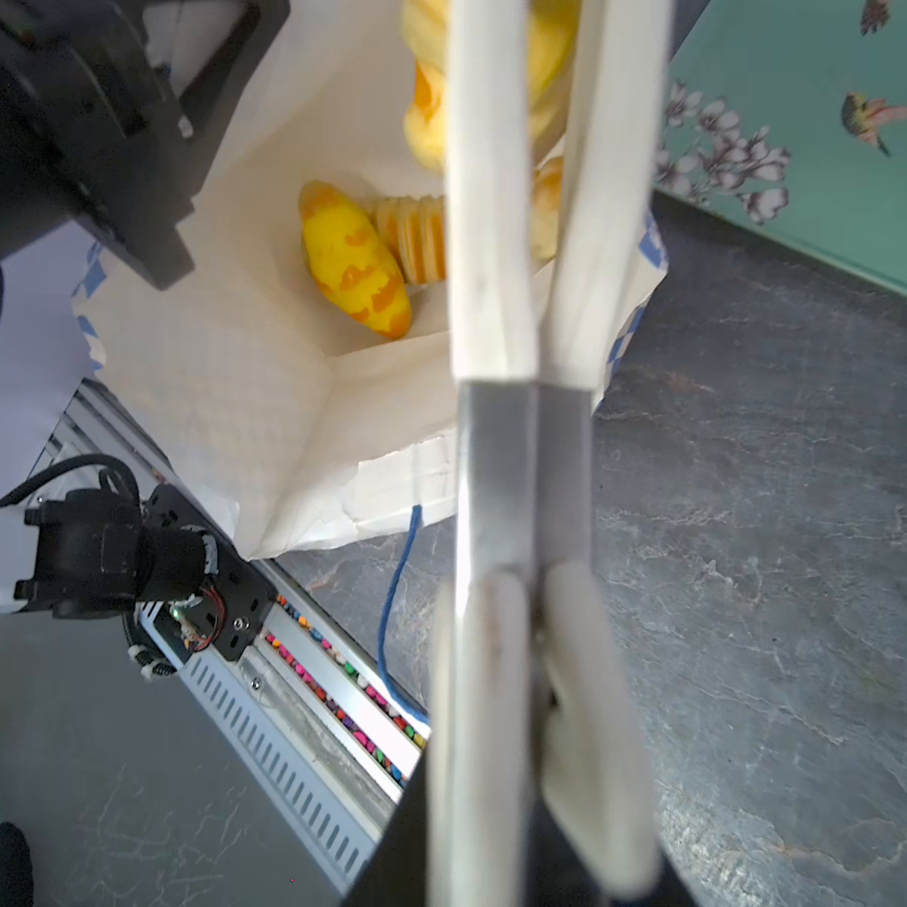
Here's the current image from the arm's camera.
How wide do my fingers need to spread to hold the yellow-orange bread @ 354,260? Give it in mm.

Roughly 59 mm.

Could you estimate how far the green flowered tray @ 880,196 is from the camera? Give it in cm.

Roughly 34.7 cm.

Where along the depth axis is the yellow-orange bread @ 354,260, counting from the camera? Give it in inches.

Roughly 14.8 in.

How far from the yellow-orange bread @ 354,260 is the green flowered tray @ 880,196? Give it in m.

Roughly 0.369 m.

